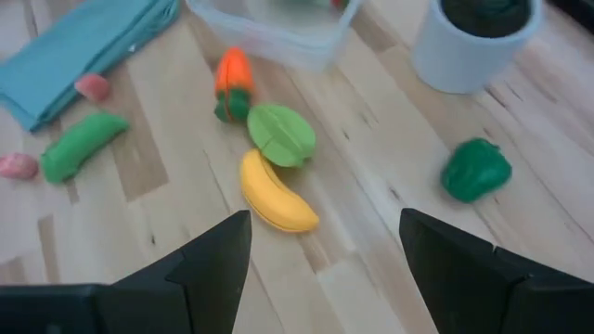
(1) How far in the gripper's pointing direction does the green fruit seen at column 281, row 133 lie beyond the fingertips? Report lengths in cm. Roughly is fine. Return JSON.
Solution: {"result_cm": 18}
(2) What is the Euclidean distance from the gripper fingertips to the banana seen at column 279, row 205? Report lengths in cm. Roughly is fine. Return JSON.
Solution: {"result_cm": 15}
(3) Hey, is the hand aimed at the green fruit seen at column 281, row 133 to within about 4 cm? Return JSON.
Solution: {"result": true}
